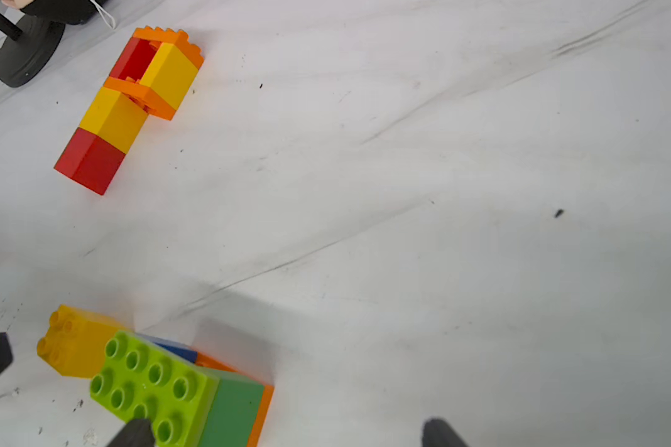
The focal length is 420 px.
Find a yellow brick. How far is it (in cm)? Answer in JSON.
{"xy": [116, 118], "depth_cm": 34.5}
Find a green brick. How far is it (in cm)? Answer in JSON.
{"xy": [145, 385], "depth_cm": 18.9}
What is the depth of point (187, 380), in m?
0.175
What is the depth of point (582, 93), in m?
0.201
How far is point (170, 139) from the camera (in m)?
0.340
